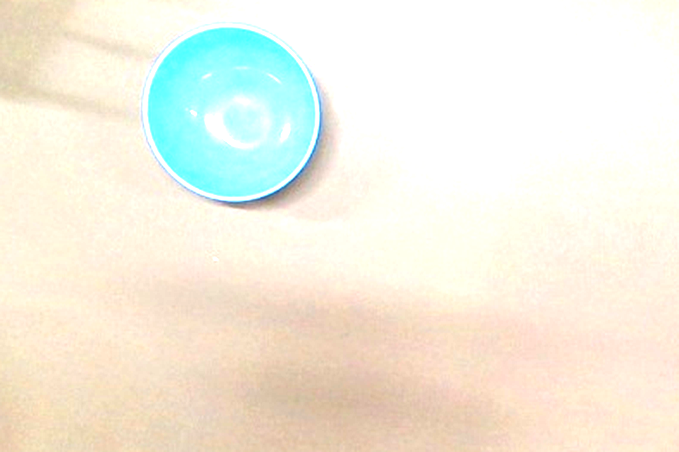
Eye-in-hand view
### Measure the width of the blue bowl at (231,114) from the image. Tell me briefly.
The real width of the blue bowl at (231,114) is roughly 13.5 cm.

